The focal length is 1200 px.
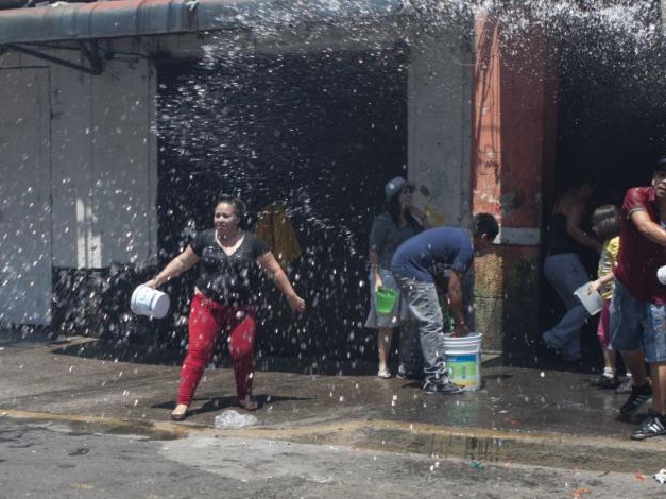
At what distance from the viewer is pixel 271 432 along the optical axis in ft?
26.3

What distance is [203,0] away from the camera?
1002 cm

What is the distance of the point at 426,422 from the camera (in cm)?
790

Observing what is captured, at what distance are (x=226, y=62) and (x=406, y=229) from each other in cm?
279

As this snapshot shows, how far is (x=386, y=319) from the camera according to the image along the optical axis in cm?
996

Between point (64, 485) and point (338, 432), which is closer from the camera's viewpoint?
point (64, 485)

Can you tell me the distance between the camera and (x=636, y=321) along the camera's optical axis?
24.8 feet

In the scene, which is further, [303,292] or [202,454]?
[303,292]

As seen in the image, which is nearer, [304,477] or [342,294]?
[304,477]

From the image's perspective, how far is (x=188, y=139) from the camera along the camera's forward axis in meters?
11.9

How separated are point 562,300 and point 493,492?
4.00m

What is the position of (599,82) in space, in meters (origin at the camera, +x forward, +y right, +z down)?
(10.17, 2.25, -1.41)

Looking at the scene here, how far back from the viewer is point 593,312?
9007 mm

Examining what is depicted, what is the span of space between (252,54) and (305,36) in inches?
24.1

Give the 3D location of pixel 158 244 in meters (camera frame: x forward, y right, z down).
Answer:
(12.04, -1.76, -0.05)

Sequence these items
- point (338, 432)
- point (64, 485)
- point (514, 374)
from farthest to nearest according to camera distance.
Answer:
point (514, 374), point (338, 432), point (64, 485)

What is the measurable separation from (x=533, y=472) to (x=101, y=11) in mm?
5795

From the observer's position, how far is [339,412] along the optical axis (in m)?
8.51

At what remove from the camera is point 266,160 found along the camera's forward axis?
444 inches

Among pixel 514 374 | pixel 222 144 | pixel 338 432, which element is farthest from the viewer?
pixel 222 144

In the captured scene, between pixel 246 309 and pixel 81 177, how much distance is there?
14.7ft

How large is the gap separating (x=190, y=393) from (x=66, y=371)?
2.71 m

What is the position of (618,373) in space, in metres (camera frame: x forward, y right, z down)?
(9.55, 2.26, 0.98)
